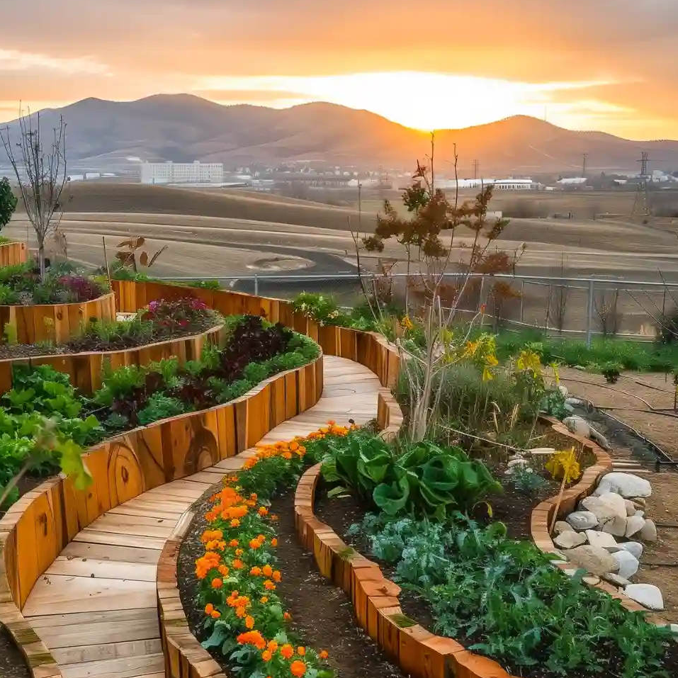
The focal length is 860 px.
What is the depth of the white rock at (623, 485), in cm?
514.8
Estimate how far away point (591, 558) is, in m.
4.021
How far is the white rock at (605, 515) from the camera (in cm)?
465.6
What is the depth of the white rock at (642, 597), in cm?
372.3
